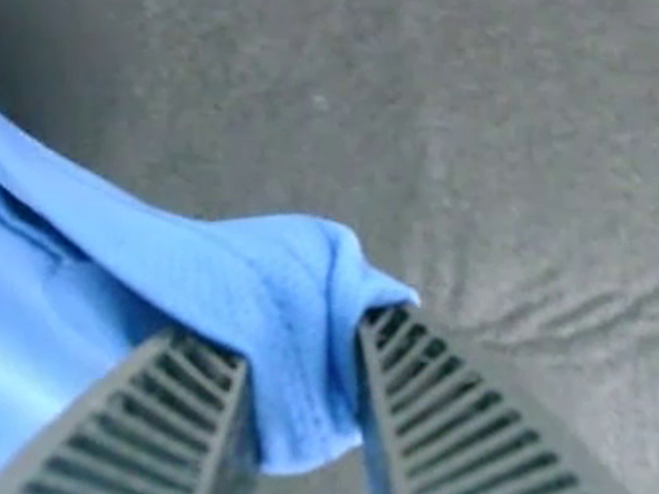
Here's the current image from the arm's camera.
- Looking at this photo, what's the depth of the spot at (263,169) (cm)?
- Approximately 26.4 cm.
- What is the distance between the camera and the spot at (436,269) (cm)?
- Estimated at 26.6 cm.
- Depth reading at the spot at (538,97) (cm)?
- Roughly 26.0 cm.
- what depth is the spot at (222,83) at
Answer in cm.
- It's roughly 26.2 cm from the lens.
